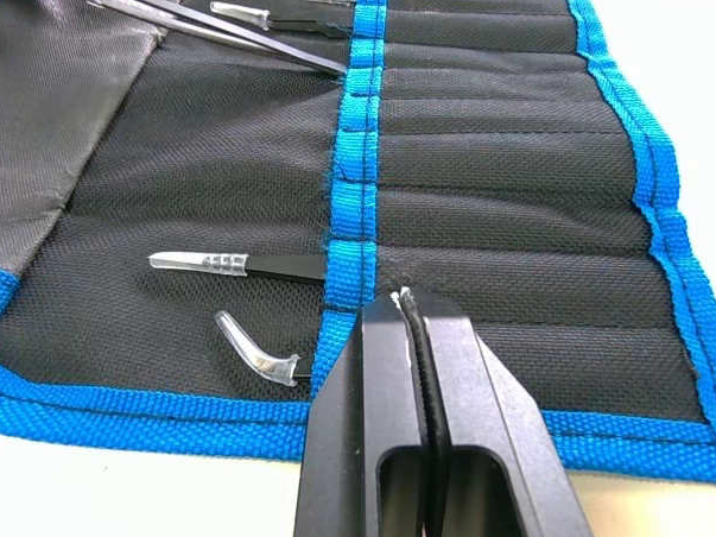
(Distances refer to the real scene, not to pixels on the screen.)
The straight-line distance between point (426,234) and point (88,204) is 10 centimeters.
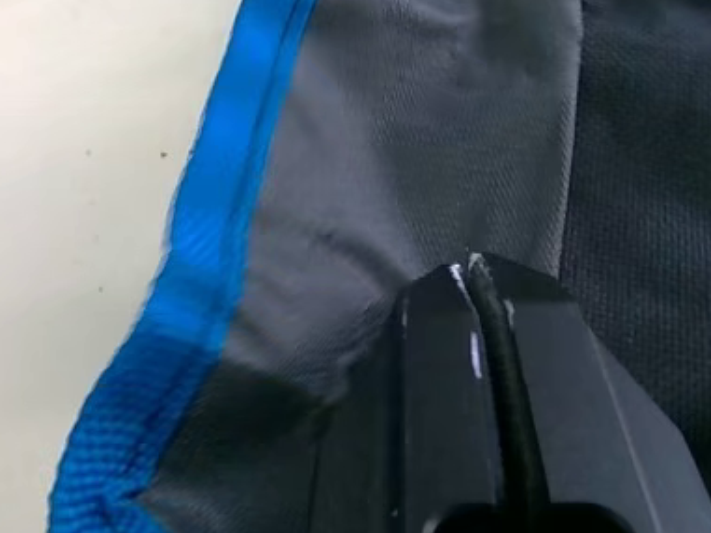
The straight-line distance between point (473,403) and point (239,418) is 3 centimeters.
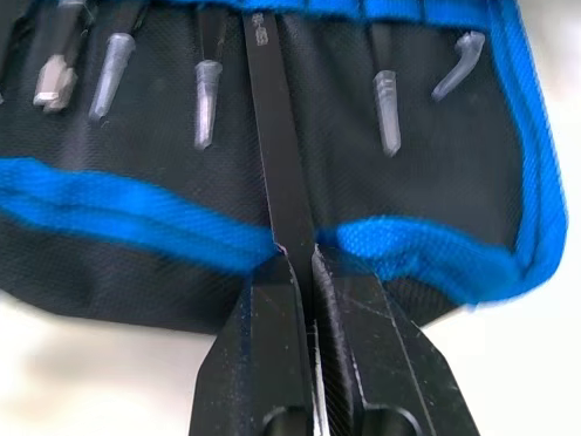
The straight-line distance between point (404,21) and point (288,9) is 4 centimeters.
